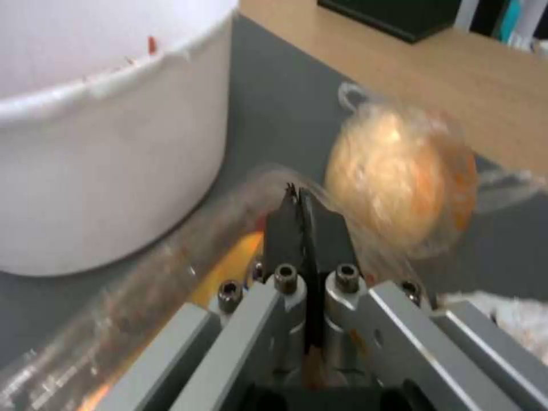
farthest of the surface at (484, 329) and the surface at (428, 81)	the surface at (428, 81)
distance from camera to the surface at (196, 193)	19.4 cm
distance camera to the surface at (99, 217)	14.6 cm
deeper object, the surface at (260, 99) vs the surface at (456, 214)	the surface at (260, 99)
